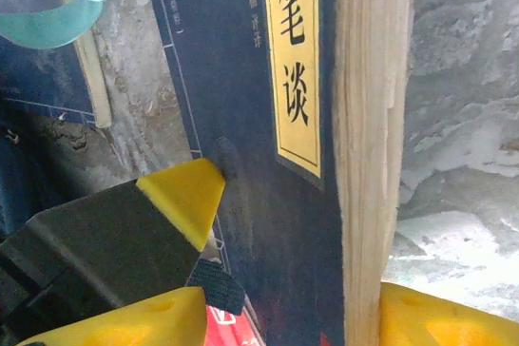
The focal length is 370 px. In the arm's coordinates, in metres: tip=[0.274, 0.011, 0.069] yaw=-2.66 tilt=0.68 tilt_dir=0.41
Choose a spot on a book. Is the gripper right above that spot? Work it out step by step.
Book: pixel (262, 124)
Going straight down, the gripper lands at: (311, 279)
Error right in the image ≈ -0.026 m
Error up in the image ≈ 0.036 m
Image right, in the arm's axes = (cos(yaw), sin(yaw)) = (cos(-2.66), sin(-2.66)) = (-0.886, -0.463)
Image up, in the arm's axes = (-sin(yaw), cos(yaw)) = (0.463, -0.886)
Move = error right × image right + error up × image up = -0.026 × (-0.886, -0.463) + 0.036 × (0.463, -0.886) = (0.040, -0.020) m
Target = tip + move = (0.274, 0.011) + (0.040, -0.020) = (0.314, -0.009) m
Length of the move = √(0.040² + (-0.020)²) = 0.045 m
Lined up (within 0.02 m)? 0.045 ≥ 0.02, so no
